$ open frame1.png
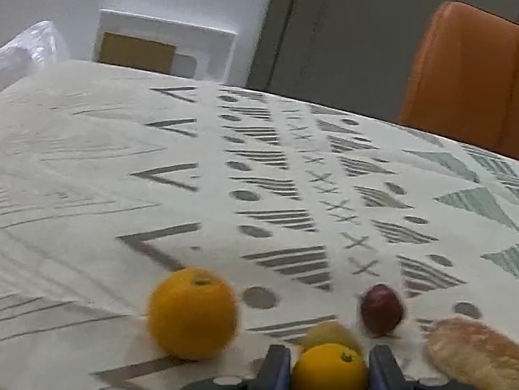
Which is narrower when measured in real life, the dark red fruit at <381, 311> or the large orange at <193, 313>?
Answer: the dark red fruit
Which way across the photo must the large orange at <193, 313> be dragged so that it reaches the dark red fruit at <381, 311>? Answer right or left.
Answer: right
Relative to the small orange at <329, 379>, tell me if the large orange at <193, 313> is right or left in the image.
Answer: left
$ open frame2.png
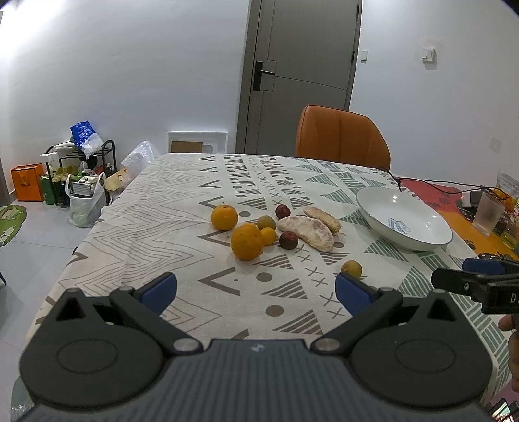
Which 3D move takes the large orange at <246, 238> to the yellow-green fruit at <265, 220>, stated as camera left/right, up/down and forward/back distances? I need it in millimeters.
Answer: 25 millimetres right, 19 millimetres up and 60 millimetres forward
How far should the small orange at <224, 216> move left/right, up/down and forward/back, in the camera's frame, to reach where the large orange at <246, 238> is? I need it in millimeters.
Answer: 32 millimetres right, 26 millimetres down and 50 millimetres back
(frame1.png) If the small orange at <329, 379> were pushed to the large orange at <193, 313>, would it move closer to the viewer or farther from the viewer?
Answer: farther
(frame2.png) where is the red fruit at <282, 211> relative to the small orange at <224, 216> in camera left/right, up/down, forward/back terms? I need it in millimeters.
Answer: 83 millimetres right, 7 millimetres up and 47 millimetres forward
